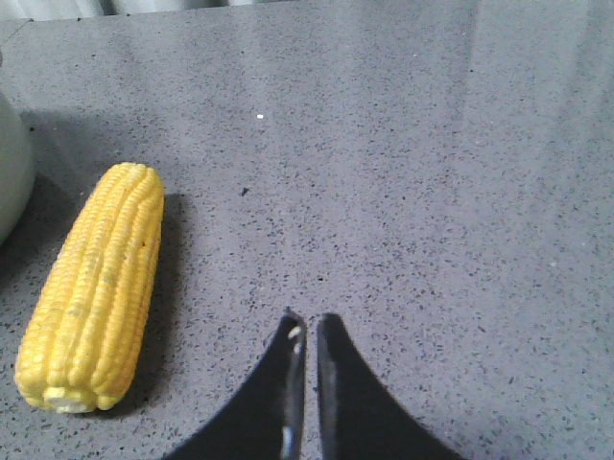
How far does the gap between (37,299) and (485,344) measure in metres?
0.254

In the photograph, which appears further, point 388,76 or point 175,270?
point 388,76

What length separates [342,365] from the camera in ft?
0.285

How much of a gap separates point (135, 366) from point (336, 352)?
6.65 inches

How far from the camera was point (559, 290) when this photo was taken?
10.03 inches

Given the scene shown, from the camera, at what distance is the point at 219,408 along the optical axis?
8.85 inches

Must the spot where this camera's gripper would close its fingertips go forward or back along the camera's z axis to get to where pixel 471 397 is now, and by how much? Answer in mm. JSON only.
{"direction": "forward", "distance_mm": 101}

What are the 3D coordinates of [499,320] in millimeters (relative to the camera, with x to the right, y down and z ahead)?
(98, 52, 245)

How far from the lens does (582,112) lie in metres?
0.368

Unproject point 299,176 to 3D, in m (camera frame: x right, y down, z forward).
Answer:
(-0.008, -0.031, 0.342)

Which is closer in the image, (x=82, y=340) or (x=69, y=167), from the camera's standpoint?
(x=82, y=340)

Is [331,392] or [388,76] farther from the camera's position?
[388,76]

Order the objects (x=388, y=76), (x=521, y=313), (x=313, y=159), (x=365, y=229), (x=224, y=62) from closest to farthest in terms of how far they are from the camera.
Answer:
(x=521, y=313) → (x=365, y=229) → (x=313, y=159) → (x=388, y=76) → (x=224, y=62)

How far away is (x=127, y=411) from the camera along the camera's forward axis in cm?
22.7

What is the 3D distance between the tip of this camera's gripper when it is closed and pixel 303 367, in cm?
2.7

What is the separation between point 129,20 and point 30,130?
23.1 centimetres

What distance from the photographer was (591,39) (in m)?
0.450

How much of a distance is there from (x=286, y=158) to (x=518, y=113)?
0.617 ft

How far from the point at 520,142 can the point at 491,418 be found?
214 millimetres

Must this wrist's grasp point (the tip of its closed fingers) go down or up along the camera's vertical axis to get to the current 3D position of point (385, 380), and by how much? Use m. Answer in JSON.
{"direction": "down", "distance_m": 0.046}

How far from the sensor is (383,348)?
239mm

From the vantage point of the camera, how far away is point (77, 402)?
0.208 meters

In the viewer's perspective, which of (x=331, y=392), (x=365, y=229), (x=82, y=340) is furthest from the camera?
(x=365, y=229)

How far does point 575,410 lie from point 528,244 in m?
0.099

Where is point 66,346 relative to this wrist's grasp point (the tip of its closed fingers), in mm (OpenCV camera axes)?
(-106, 23, 87)

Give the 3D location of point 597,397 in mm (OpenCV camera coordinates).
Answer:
(129, 80, 214)

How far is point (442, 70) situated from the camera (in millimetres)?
433
